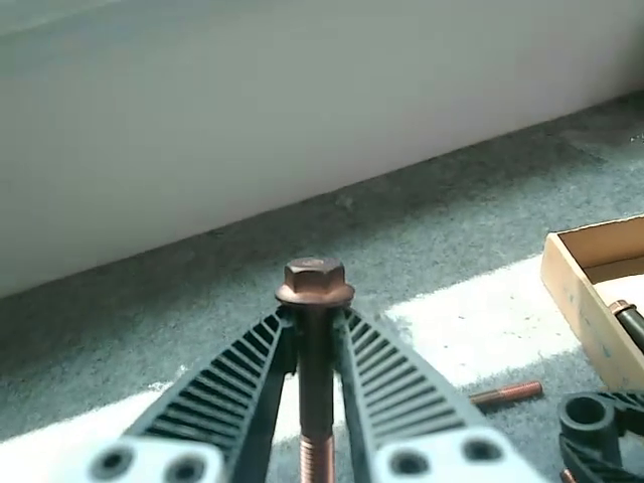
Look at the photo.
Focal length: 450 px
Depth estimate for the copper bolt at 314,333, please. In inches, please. 4.7
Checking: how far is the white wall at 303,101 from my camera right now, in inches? 17.6
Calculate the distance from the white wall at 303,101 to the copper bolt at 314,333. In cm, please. 36.4
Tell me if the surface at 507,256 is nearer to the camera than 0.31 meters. No
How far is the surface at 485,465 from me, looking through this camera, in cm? 7.0
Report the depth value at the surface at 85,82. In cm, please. 38.3
